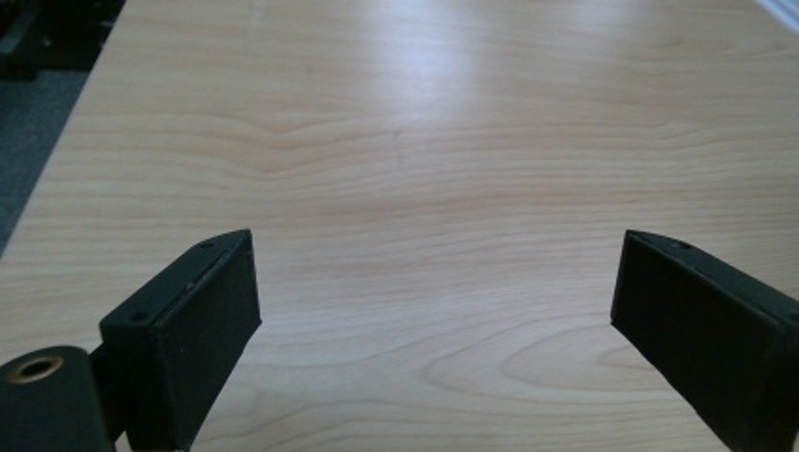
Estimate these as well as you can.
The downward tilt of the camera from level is 55 degrees.
